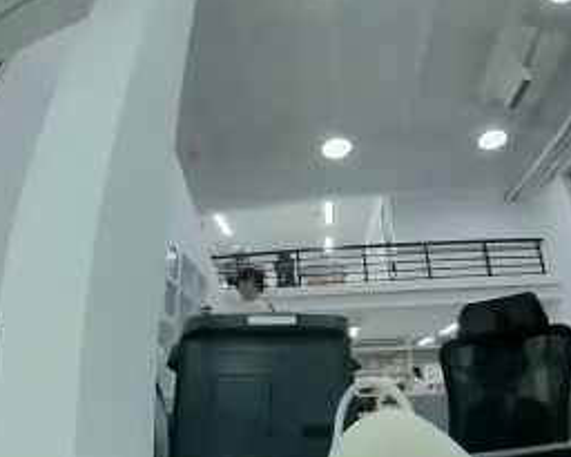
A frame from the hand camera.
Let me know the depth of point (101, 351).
Approximately 0.43 meters.
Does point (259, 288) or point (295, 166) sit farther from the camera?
Point (295, 166), by depth.
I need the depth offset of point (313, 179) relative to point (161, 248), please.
Around 6.30 meters deeper.
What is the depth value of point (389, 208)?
I'd say 6.98 meters.
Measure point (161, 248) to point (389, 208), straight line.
Roughly 6.74 meters in a straight line.
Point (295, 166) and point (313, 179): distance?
The distance is about 0.48 meters.
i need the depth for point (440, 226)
Its depth is about 6.71 meters.
